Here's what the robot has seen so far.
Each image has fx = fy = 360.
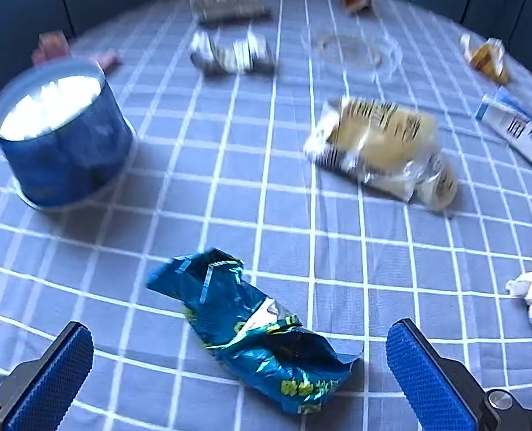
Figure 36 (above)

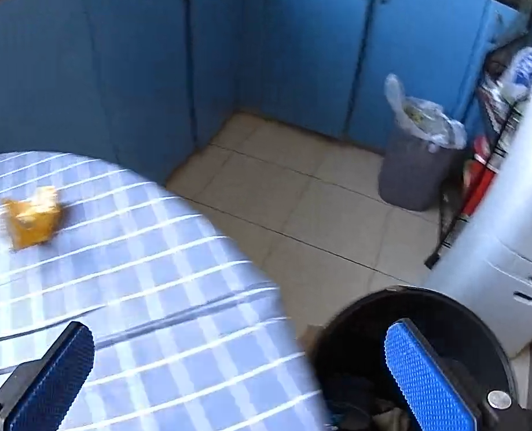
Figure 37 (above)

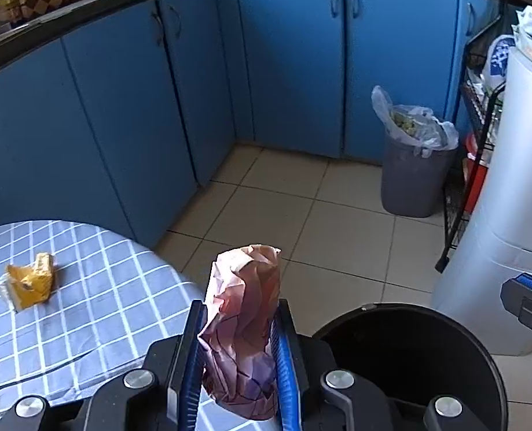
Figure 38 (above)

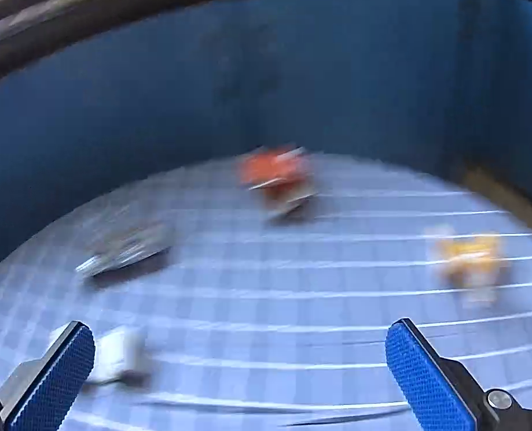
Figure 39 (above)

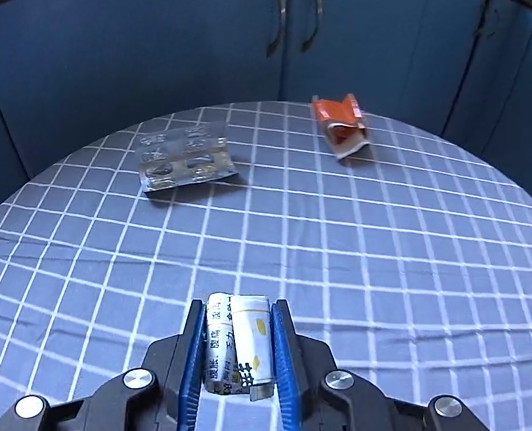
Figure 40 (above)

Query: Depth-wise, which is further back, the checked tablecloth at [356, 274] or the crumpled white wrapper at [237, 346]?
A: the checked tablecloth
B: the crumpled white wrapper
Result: A
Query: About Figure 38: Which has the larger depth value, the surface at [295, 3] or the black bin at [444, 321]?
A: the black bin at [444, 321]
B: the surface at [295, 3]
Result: B
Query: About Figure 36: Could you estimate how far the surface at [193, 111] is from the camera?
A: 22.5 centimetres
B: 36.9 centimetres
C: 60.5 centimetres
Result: A
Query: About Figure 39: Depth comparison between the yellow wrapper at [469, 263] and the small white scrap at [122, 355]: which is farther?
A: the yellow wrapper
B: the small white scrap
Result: A
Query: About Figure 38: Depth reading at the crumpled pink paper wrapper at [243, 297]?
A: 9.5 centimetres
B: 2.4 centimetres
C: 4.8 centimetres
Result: A
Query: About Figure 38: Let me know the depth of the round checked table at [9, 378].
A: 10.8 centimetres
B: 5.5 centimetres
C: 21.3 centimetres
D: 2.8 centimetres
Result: C
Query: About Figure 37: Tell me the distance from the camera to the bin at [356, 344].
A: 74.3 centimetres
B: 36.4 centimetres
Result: B
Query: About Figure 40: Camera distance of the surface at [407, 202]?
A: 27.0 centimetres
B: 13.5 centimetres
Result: A
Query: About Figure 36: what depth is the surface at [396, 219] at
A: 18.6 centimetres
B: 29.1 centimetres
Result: A
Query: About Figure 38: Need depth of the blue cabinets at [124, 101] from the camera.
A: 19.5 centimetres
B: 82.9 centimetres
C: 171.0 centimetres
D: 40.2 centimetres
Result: B
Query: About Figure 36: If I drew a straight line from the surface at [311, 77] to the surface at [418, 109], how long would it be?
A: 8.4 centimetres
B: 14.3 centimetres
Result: A
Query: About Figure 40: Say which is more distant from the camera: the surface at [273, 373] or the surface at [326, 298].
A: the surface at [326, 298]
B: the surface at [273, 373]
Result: A
